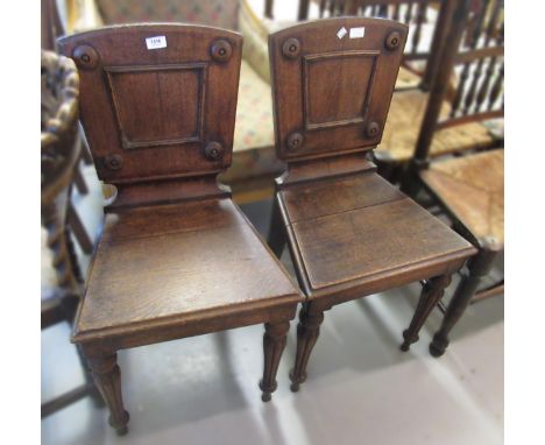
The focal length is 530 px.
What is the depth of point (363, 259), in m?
1.120
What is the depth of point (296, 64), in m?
1.108
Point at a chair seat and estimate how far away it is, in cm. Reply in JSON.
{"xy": [178, 269], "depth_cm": 105.1}
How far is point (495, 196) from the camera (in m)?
1.356
